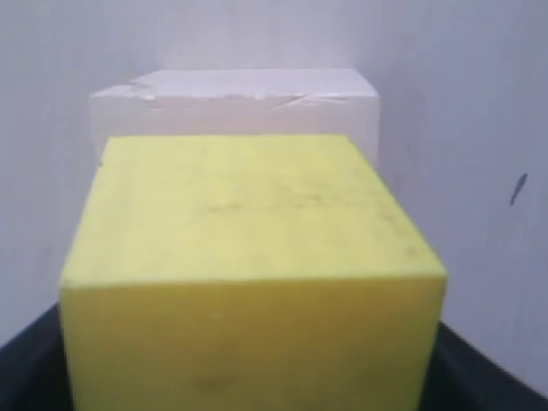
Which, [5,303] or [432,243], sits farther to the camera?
[5,303]

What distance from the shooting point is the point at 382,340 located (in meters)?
0.08

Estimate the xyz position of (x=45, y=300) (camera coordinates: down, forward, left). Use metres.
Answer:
(0.045, 0.259, 0.108)

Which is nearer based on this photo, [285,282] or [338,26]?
[285,282]

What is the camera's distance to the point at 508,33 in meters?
0.21

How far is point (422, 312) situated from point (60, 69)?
194 mm

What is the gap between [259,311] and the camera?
0.08m

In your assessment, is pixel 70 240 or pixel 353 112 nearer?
pixel 353 112

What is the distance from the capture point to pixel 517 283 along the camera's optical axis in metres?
0.24

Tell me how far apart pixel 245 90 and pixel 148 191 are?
6.6 centimetres

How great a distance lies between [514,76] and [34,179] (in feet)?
0.67

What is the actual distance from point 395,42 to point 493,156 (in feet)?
0.20

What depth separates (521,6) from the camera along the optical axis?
209 millimetres

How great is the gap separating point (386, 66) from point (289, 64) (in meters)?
0.04

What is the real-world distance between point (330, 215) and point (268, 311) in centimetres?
2.2

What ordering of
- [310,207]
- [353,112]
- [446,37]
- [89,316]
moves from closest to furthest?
[89,316]
[310,207]
[353,112]
[446,37]

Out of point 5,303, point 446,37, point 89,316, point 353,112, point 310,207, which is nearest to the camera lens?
point 89,316

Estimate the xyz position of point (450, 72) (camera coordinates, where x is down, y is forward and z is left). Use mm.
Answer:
(-51, 217, -68)

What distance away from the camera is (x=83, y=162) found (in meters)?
0.24

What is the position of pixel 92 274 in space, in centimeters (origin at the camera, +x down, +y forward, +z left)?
(0.9, 7.3, 2.4)

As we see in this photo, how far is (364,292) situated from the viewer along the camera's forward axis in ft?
0.26

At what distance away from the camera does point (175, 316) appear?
75mm

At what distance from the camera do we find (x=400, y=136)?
22.6cm
